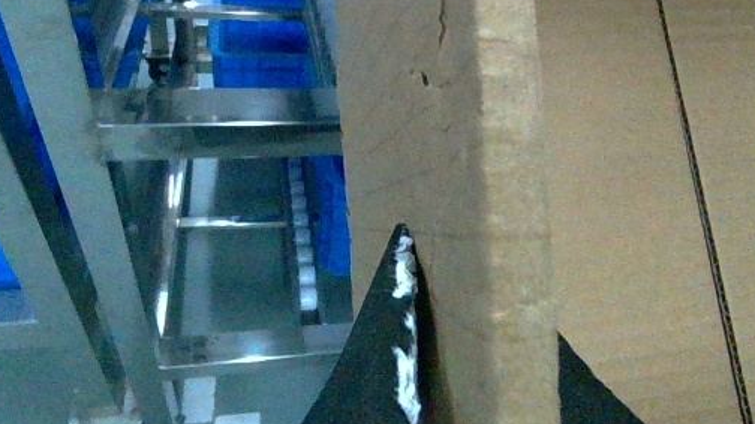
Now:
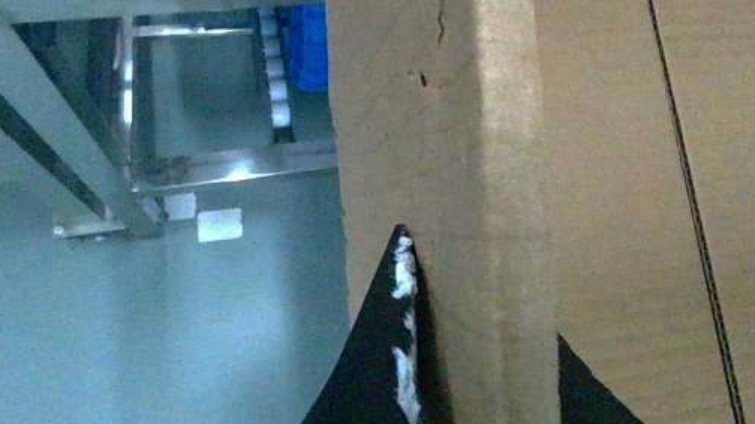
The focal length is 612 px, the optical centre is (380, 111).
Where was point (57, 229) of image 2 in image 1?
[73, 422]
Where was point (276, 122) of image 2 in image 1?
[303, 305]
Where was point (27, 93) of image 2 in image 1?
[99, 233]
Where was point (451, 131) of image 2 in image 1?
moved
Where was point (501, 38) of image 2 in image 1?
moved
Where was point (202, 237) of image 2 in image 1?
out of view
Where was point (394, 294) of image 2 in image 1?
on the gripper
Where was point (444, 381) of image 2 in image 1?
on the gripper
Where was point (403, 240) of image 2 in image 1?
on the gripper
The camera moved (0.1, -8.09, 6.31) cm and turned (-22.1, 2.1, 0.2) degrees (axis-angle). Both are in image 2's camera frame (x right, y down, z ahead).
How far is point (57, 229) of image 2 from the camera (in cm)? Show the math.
In image 1: (73, 422)
Lens distortion: small
Without the rotation = (73, 422) rotated by (22.1, -2.1, -0.2) degrees = (80, 167)
Parallax in y = 167 - 229 = -62 px
Pixels from centre = 167 - 111 = 56 px
Depth = (focal length * move down - pixels from centre * move ahead) / parallax = (612 * (-8.09) - 56 * 6.31) / (-62) = (-4951.08 - 353.36) / (-62) = -5304.44 / (-62) = 85.6 cm
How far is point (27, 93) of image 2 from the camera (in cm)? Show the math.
In image 1: (99, 233)
Lens distortion: small
Without the rotation = (99, 233) rotated by (22.1, -2.1, -0.2) degrees = (72, -5)
Parallax in y = -5 - 93 = -98 px
Pixels from centre = -5 - 111 = -116 px
Depth = (focal length * move down - pixels from centre * move ahead) / parallax = (612 * (-8.09) - (-116) * 6.31) / (-98) = (-4951.08 - (-731.96)) / (-98) = -4219.12 / (-98) = 43.1 cm
